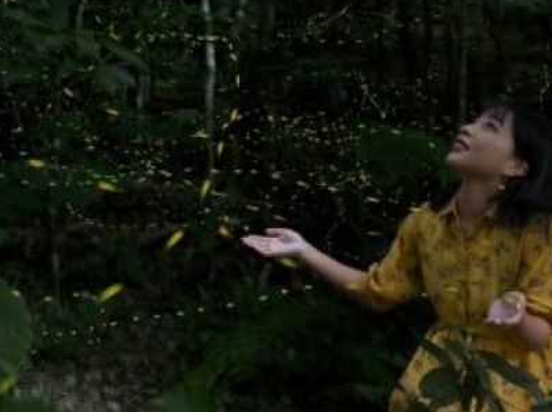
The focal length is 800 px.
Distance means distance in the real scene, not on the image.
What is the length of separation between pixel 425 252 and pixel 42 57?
1636 mm

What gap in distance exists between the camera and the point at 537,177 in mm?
2264

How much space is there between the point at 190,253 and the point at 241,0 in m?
1.62

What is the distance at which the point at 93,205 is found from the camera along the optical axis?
13.6ft

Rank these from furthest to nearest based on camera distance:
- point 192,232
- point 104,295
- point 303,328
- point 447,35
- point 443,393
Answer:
point 447,35 > point 192,232 > point 303,328 > point 104,295 > point 443,393

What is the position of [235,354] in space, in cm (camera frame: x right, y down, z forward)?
(-16, 60, 323)

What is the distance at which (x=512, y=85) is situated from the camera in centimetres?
526

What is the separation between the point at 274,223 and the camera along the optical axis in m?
4.09

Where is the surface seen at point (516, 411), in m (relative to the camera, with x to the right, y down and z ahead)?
(0.65, 0.56, 2.25)

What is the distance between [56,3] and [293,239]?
146 cm

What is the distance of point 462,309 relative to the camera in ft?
7.78

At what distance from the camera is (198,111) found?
14.2 ft

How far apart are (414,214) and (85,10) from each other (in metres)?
2.23

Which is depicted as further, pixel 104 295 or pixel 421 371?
pixel 104 295

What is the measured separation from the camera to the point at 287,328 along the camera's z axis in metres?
3.35

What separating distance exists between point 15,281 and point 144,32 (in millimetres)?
1349

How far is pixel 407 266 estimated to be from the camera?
2543 mm

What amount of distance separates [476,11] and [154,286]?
2548 millimetres

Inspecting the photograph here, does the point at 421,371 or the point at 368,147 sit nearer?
the point at 421,371

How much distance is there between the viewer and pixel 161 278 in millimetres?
4065

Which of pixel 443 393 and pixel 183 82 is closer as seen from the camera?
pixel 443 393

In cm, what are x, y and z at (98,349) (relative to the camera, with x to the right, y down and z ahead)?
(-79, 64, 352)

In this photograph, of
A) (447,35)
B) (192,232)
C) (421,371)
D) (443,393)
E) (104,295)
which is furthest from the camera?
(447,35)
